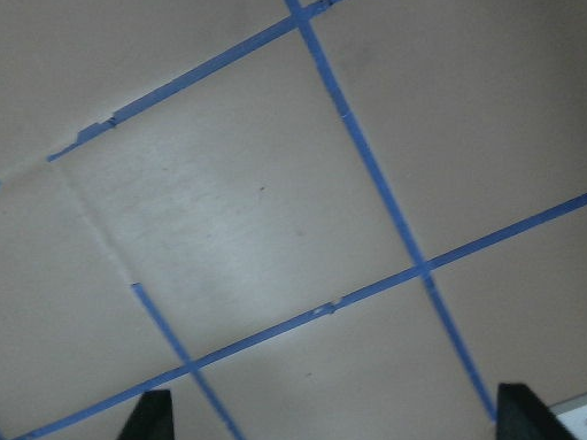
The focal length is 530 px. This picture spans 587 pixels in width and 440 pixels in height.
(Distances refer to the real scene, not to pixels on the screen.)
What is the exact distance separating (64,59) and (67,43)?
0.043 ft

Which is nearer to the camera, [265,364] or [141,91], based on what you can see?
[141,91]

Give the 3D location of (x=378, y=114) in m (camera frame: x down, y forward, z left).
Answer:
(-0.087, 0.433, -0.070)

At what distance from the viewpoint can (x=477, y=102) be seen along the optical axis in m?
0.43

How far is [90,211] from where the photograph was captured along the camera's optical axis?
1.572ft

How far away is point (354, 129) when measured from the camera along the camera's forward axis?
0.44m

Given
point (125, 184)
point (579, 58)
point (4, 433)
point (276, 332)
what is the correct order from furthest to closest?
1. point (4, 433)
2. point (276, 332)
3. point (125, 184)
4. point (579, 58)

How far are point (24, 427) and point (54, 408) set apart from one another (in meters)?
0.05

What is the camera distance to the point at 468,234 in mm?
467

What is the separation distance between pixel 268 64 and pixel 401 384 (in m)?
0.33

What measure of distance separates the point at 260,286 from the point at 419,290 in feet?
0.48

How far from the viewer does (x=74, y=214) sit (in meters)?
0.48

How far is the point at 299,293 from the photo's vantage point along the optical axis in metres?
0.50

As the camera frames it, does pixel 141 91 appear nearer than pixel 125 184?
Yes

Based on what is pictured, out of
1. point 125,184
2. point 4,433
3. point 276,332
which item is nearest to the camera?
point 125,184

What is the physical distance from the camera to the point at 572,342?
0.50 m

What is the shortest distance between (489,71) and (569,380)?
310mm

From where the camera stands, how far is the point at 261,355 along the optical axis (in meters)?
0.52

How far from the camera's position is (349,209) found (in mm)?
465

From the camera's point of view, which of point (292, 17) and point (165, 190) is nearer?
point (292, 17)

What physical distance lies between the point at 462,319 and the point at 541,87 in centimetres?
21.7

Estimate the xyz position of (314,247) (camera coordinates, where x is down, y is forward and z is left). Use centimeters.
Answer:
(2.5, 48.0, -1.9)

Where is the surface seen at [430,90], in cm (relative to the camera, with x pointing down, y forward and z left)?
(-10.5, 42.4, -11.0)
